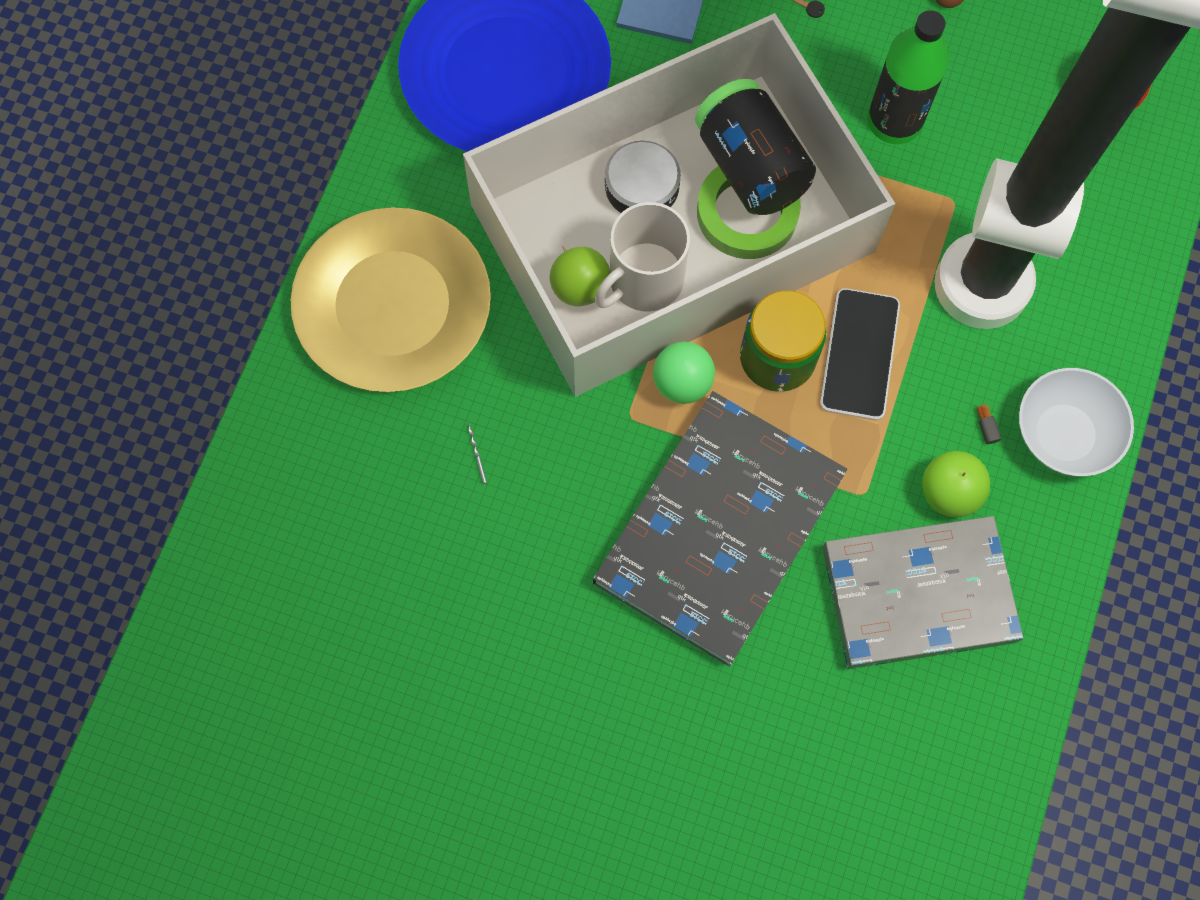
Report the depth value at the bottle located at (909, 80). [m] Answer in a sentence.
=> I'd say 1.67 m.
How far into the scene is the book located at (720, 527), counting from the camera in m? Tell me briefly.
=> Depth: 1.63 m.
Would you say the plug located at (988, 425) lies more than 4 m from where the camera is?
=> no
what is distance between the plate located at (390, 299) and the book located at (720, 527)
[m] Tell me briefly.
=> Just about 0.45 m.
Is the plate located at (390, 299) further away from the camera than the spot at (135, 41)?
=> no
So is the spot at (1123, 71) further from the camera than 3 m, would you say?
=> no
